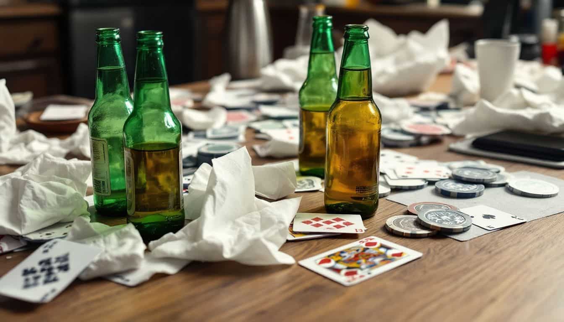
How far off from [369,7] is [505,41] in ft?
8.50

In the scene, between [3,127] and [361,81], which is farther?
[3,127]

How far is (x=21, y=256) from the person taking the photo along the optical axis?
0.74m

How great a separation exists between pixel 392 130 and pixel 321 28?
1.20ft

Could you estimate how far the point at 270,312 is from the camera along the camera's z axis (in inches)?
23.9

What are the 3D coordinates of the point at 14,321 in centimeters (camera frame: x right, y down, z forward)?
(-28, 16, 60)

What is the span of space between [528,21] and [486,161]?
2.18m

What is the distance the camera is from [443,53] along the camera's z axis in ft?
6.25

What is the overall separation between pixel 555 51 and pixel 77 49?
2.56 metres

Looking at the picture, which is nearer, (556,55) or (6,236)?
(6,236)

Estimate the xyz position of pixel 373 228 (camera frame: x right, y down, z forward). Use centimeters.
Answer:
(13, 10, 82)

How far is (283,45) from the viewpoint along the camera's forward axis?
462cm

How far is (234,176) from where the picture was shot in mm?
805

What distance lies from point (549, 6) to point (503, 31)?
2.27ft

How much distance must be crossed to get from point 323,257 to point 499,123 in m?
0.73

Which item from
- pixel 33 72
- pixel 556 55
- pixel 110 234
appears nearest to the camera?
pixel 110 234

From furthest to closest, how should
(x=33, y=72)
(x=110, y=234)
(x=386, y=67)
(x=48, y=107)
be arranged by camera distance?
1. (x=33, y=72)
2. (x=386, y=67)
3. (x=48, y=107)
4. (x=110, y=234)

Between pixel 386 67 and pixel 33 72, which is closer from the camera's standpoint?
pixel 386 67

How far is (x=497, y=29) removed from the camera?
2.37m

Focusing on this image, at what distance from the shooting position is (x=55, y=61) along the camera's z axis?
3.51 meters

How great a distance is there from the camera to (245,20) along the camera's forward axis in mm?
2008

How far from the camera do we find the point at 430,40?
2072 millimetres

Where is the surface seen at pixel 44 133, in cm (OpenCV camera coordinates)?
(-57, -6, 139)
